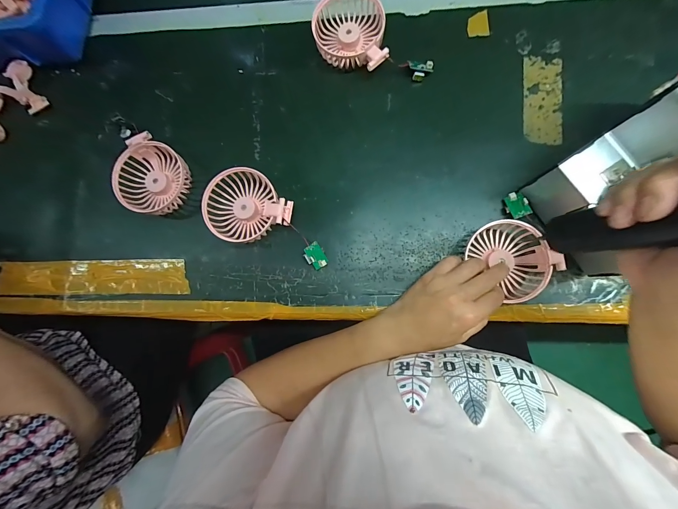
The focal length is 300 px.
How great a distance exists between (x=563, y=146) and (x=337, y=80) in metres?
0.29

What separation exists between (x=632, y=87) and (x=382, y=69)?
11.54 inches

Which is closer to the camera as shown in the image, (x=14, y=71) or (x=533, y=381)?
(x=533, y=381)

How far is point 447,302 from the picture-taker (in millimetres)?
289

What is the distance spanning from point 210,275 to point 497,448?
1.129 ft

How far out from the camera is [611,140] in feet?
0.89

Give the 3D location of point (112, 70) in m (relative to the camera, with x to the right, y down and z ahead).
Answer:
(-0.322, -0.261, 0.427)

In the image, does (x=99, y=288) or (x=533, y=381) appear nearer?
(x=533, y=381)

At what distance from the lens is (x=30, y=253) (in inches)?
16.70

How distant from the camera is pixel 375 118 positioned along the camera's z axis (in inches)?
15.00

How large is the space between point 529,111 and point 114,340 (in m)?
0.72

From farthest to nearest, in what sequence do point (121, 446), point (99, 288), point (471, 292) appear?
point (121, 446), point (99, 288), point (471, 292)

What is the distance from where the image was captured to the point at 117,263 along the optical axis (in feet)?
1.30

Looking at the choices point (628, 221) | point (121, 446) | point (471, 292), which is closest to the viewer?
point (628, 221)

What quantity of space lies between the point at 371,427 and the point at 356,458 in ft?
0.08

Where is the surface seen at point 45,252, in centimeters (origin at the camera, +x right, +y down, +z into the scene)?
(-41.8, -0.3, 42.7)

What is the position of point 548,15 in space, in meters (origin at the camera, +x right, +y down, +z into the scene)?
(0.262, -0.299, 0.370)

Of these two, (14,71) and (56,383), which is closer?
(56,383)

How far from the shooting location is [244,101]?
40.0 cm

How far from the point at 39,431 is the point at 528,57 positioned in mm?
689

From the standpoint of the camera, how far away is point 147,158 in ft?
1.28

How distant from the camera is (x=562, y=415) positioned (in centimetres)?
22.4

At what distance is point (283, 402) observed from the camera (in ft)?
1.03
